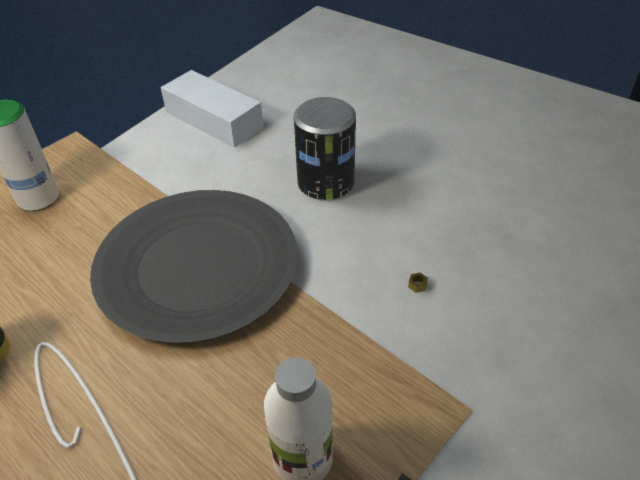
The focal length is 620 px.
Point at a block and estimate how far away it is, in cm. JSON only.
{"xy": [213, 108], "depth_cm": 85.8}
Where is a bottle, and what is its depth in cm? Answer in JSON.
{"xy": [299, 422], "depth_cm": 46.0}
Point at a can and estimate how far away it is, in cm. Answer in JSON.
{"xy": [24, 160], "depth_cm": 72.6}
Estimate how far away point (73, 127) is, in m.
2.01
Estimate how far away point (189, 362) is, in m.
0.62
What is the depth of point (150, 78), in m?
2.21
